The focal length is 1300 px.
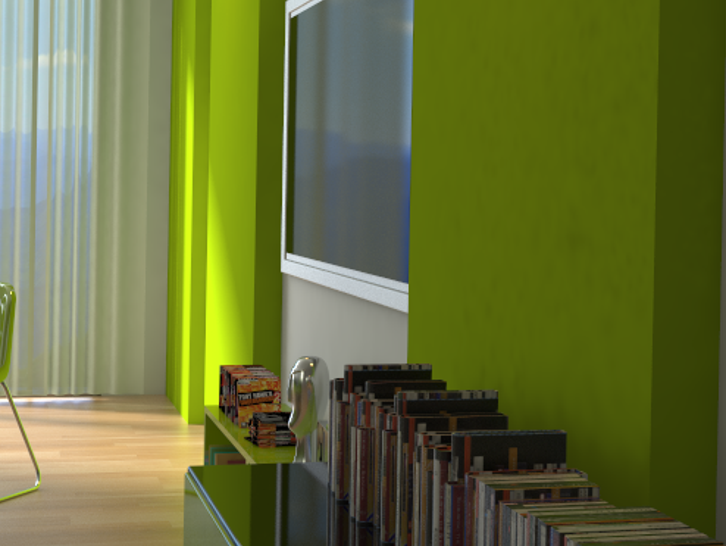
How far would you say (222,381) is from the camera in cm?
439

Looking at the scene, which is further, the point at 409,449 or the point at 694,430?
the point at 409,449

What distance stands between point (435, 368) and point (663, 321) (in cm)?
93

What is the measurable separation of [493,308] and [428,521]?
0.60 m

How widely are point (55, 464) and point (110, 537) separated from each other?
3.75ft

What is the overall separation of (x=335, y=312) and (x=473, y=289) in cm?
145

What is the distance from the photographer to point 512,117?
2291 mm

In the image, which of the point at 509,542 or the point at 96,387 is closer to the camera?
the point at 509,542

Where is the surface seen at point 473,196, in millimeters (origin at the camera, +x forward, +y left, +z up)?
(2477, -210, 146)

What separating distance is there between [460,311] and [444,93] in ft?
1.47

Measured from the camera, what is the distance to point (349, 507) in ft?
7.58

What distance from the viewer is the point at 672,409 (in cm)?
183

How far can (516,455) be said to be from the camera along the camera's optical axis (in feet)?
5.86

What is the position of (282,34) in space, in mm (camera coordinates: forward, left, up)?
(4574, 284, 844)

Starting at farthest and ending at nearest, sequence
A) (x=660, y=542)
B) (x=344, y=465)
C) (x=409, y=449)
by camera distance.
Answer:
(x=344, y=465)
(x=409, y=449)
(x=660, y=542)

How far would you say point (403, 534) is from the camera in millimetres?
2013

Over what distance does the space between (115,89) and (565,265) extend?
5.03 metres

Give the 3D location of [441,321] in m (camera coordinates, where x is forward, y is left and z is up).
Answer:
(2.66, -0.16, -0.10)

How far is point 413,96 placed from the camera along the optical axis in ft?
9.30

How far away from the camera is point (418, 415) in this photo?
2034mm

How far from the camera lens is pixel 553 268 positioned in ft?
6.98

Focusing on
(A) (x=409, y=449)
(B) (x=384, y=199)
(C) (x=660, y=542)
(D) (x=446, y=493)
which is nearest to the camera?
(C) (x=660, y=542)

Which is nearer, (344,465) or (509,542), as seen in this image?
(509,542)
